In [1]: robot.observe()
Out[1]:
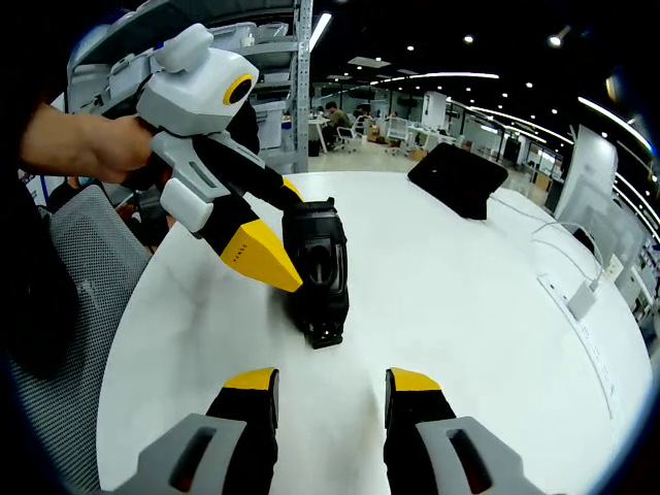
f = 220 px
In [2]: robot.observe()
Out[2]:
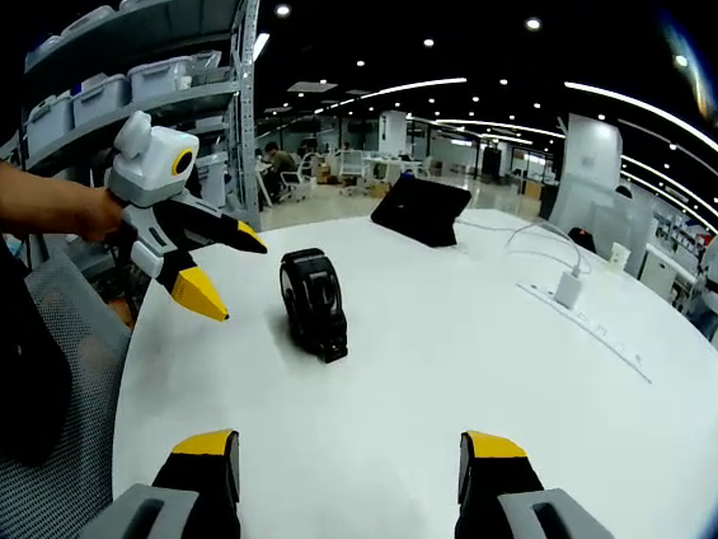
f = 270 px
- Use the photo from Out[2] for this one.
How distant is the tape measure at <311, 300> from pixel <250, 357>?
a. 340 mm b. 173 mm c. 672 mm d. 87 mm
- d
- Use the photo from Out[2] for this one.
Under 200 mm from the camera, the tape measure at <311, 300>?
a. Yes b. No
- b
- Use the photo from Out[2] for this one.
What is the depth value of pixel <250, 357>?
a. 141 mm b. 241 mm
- b
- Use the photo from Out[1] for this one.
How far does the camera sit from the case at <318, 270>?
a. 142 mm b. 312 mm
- a
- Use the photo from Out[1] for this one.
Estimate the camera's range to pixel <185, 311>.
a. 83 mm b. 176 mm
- b
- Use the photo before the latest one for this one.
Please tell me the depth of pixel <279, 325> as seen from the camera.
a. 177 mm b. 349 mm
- a
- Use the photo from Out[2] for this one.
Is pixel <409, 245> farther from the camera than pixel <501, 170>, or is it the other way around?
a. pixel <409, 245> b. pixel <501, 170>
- b
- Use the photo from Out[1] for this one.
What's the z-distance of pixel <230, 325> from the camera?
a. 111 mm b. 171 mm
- b
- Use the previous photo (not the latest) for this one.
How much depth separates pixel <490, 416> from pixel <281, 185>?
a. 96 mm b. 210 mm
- a
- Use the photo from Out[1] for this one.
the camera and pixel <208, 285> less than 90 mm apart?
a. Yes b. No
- b
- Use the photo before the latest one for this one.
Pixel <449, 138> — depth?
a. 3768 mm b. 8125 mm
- a
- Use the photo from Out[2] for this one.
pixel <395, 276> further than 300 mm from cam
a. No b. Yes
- b
